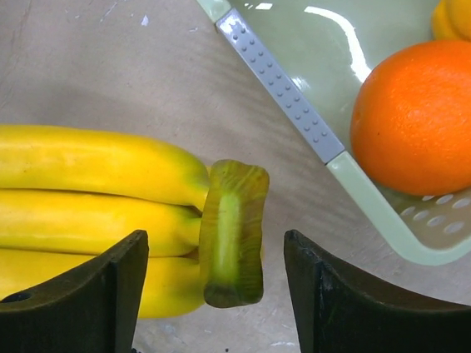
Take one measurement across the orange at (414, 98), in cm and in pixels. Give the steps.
True size: about 7.3 cm
Edges: (414, 45), (414, 194)
Size in pixels = 194 - 45 = 149 px
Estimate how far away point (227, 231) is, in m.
0.124
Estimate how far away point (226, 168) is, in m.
0.131
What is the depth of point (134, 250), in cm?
12.5
